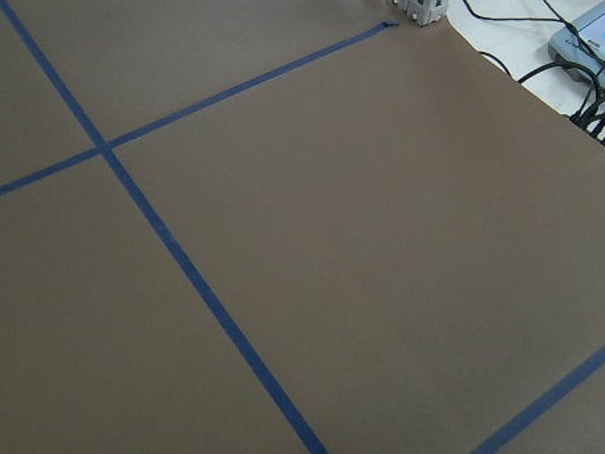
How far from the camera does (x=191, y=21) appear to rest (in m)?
0.678

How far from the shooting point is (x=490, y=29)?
2.854 ft

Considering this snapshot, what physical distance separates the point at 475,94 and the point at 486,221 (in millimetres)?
162

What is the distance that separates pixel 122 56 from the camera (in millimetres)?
639

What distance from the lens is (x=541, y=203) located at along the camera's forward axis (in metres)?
0.549

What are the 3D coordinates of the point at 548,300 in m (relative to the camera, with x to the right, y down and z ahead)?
(0.195, 0.059, 0.489)

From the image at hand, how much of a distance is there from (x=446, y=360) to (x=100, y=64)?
0.446 m

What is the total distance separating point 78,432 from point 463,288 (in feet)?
0.995

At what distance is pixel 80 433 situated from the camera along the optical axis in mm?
407

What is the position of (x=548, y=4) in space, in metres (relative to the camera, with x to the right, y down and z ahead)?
(0.356, -0.321, 0.891)

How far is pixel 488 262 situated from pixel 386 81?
230mm

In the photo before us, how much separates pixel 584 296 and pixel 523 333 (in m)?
0.067

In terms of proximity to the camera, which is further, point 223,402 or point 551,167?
point 551,167

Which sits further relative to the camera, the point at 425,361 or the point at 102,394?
the point at 425,361

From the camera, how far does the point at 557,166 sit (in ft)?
1.893

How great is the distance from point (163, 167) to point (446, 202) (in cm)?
25.4

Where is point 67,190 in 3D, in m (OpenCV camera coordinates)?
(-0.204, -0.032, 0.529)

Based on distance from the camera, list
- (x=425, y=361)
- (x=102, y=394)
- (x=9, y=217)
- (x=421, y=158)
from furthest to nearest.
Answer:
(x=421, y=158)
(x=9, y=217)
(x=425, y=361)
(x=102, y=394)

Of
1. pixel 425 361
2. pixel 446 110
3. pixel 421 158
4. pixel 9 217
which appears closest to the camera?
pixel 425 361

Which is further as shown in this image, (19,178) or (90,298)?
(19,178)

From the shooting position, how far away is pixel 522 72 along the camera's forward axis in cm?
81.7

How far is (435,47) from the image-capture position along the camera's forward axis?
2.213 ft

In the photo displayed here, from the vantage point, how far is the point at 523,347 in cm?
46.4
